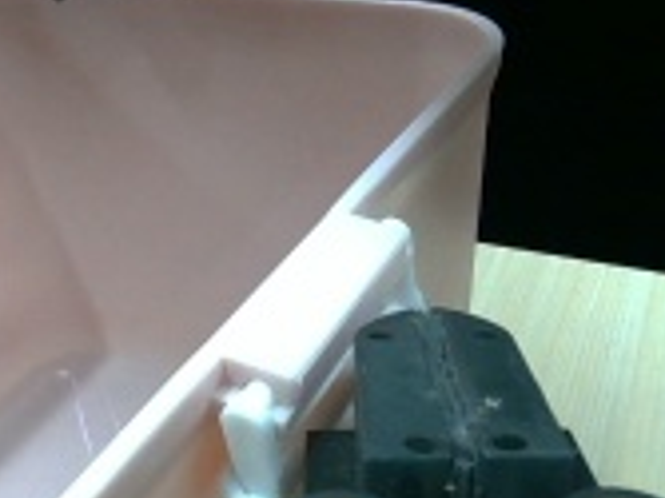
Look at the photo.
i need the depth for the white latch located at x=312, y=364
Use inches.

3.1 in

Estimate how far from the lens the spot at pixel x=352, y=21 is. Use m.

0.198 m

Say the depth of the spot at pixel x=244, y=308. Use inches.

3.3 in

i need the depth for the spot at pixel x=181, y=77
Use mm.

226 mm

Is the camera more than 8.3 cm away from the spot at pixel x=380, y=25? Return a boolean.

true

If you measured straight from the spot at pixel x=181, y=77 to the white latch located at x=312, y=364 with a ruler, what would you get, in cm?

16.1 cm

